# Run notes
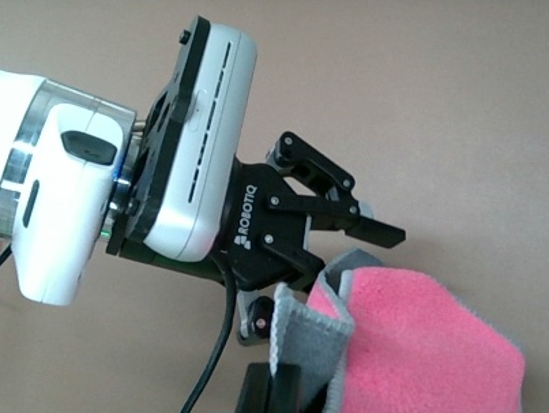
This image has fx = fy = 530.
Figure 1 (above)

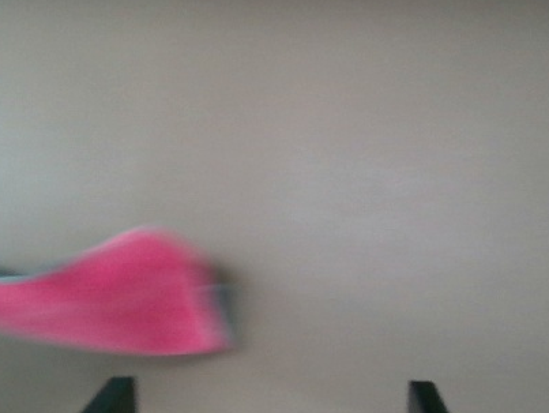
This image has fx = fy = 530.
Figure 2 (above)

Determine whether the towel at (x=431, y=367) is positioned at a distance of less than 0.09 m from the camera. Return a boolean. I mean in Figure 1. False
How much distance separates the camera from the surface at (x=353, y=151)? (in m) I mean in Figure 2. 0.528 m.
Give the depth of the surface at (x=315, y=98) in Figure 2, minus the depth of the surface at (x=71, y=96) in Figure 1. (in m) 0.255 m.
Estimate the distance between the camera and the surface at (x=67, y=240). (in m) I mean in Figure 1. 0.279 m.
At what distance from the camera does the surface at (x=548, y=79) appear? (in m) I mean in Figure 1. 0.472 m.
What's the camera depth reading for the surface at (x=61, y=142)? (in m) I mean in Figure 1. 0.274 m.
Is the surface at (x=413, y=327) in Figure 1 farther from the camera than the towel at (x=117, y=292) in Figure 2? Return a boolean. False
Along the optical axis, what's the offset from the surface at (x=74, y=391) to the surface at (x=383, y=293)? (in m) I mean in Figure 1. -0.460 m.
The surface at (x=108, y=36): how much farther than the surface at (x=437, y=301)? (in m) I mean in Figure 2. 0.205 m.
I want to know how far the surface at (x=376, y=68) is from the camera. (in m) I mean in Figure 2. 0.535 m.
